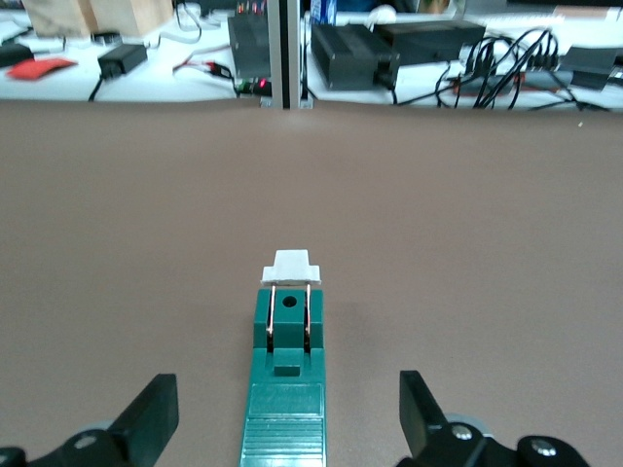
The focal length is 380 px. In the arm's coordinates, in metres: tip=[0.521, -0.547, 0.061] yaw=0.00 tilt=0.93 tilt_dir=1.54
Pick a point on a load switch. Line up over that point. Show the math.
Load switch: at (287, 384)
Going straight down, the gripper lands at: (292, 418)
Offset right in the image ≈ -0.004 m
Offset up in the image ≈ 0.018 m
Image right, in the arm's axes = (cos(yaw), sin(yaw)) = (cos(0.00), sin(0.00)) = (1.000, 0.000)
Image up, in the arm's axes = (-sin(yaw), cos(yaw)) = (0.000, 1.000)
Move = offset right × image right + offset up × image up = -0.004 × (1.000, 0.000) + 0.018 × (0.000, 1.000) = (-0.004, 0.018) m
Target = tip + move = (0.521, -0.547) + (-0.004, 0.018) = (0.517, -0.529) m
Length of the move = √((-0.004)² + 0.018²) = 0.018 m
Lined up already (within 0.02 m)? 0.018 < 0.02, so yes
